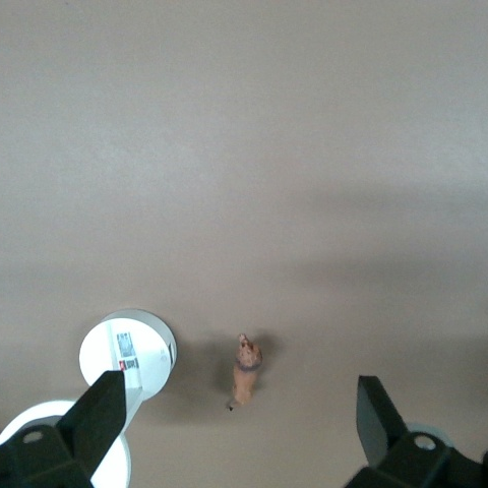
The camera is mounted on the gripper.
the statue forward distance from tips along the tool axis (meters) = 0.324
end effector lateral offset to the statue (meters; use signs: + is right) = -0.025
